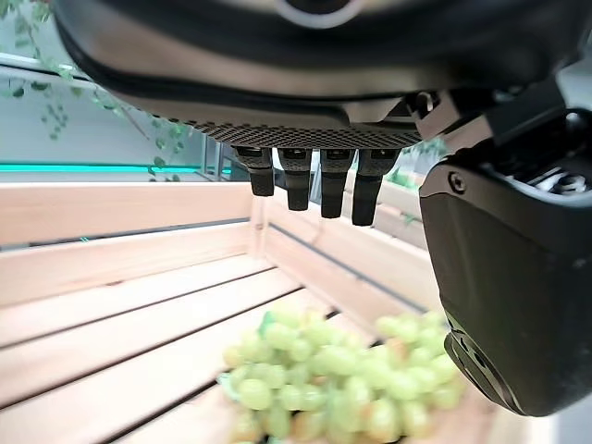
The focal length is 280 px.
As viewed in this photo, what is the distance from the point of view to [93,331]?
27.1 centimetres

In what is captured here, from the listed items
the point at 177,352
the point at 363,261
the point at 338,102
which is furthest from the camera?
the point at 363,261

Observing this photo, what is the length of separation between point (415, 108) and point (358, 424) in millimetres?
210

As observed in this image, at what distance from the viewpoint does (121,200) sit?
329 millimetres

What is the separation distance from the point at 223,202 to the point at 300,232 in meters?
0.124

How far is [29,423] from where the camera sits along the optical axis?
0.613 feet

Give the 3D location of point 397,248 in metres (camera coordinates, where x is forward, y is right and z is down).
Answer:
(0.330, 0.101, 0.020)

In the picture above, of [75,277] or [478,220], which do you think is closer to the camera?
[478,220]

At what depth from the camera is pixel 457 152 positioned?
63 mm

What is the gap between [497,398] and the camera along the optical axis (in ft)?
0.266

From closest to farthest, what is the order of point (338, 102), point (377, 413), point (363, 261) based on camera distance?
point (338, 102) → point (377, 413) → point (363, 261)

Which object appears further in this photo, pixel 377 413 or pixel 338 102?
pixel 377 413

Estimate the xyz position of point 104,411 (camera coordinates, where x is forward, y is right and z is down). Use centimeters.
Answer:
(20.4, -15.0, 13.1)

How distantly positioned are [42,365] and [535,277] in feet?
1.095

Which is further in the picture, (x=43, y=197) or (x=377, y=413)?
(x=43, y=197)

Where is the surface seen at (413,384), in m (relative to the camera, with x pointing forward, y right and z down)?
(0.213, 0.078, 0.115)

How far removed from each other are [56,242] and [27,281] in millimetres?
45

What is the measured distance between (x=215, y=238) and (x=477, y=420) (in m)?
0.362

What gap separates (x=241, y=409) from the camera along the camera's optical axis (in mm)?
218

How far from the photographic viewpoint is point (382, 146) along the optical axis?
9.0 centimetres

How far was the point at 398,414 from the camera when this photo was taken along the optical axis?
7.96 inches

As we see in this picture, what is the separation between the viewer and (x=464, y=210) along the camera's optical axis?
0.064 metres

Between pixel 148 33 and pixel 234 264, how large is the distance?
15.97 inches
